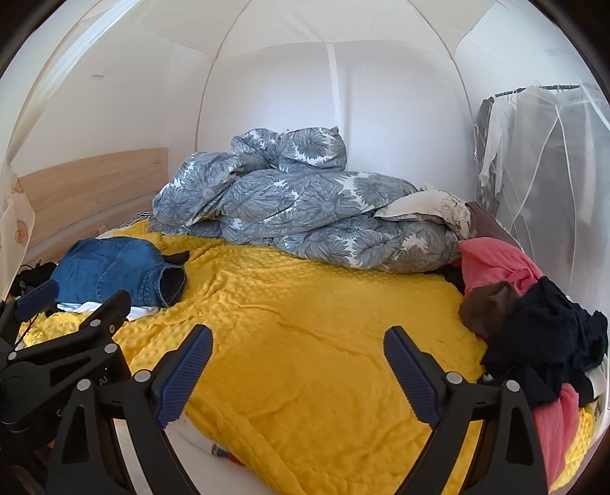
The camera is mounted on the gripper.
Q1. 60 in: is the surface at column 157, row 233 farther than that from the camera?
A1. no

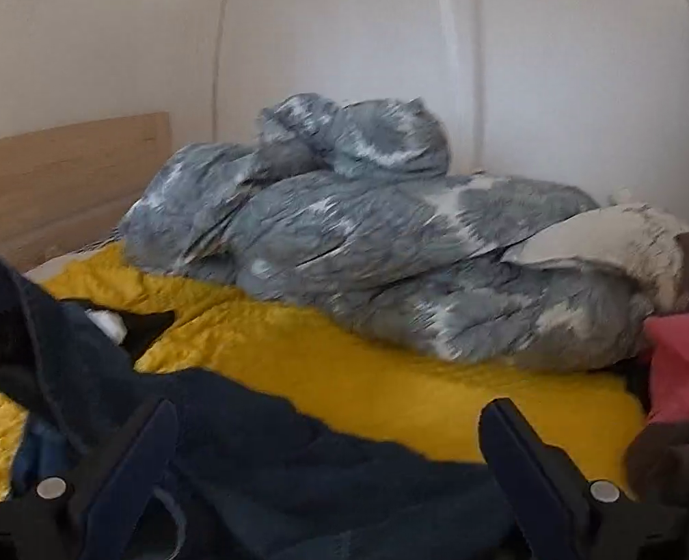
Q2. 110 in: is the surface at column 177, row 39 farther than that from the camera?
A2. no

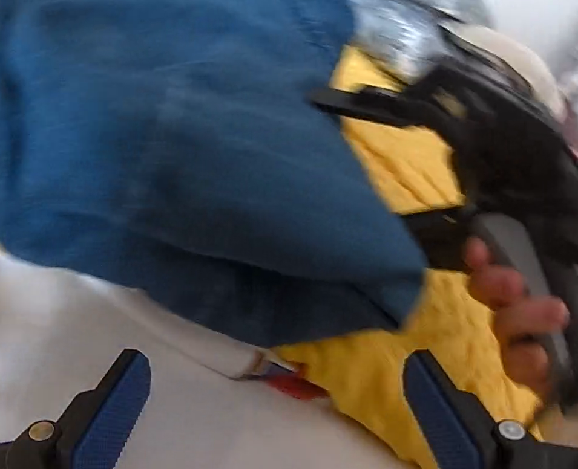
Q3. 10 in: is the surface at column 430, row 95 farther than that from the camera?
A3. no

